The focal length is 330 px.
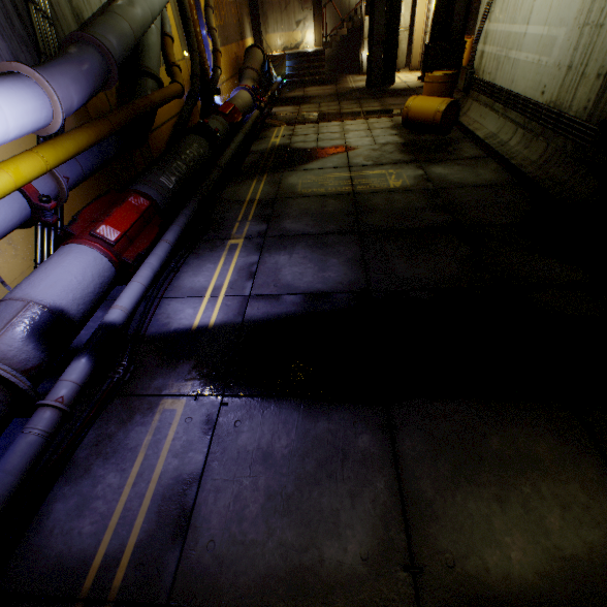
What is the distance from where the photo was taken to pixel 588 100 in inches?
212

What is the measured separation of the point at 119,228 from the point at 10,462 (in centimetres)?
298

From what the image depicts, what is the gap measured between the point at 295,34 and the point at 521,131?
17250 millimetres

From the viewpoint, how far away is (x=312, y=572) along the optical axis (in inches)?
79.6

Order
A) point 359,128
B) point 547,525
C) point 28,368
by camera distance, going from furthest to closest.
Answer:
1. point 359,128
2. point 28,368
3. point 547,525

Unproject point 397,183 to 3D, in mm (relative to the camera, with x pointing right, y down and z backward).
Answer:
(1848, -2360, -6597)

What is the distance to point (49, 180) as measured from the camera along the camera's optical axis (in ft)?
12.8

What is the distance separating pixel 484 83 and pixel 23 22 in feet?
31.8

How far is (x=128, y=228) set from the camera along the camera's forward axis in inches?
177

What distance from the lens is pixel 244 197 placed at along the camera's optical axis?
6.66 meters

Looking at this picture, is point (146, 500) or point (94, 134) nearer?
point (146, 500)

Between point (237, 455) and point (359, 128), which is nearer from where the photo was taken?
point (237, 455)

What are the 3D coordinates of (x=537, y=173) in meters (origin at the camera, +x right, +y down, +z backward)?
(4.34, -2.41, -6.30)

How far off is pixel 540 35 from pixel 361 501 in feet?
29.1

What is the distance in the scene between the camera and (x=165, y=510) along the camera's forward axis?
2351 millimetres

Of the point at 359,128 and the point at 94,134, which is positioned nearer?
the point at 94,134

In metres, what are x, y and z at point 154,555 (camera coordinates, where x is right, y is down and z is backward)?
(-1.00, 1.69, -2.14)

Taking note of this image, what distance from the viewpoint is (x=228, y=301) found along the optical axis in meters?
4.16

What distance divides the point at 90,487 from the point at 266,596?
1588mm

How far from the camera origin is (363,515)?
2.24 m

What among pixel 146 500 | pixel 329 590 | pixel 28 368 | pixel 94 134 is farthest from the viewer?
pixel 94 134

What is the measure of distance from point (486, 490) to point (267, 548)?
5.14 feet

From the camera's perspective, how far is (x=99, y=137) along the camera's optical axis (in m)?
4.32
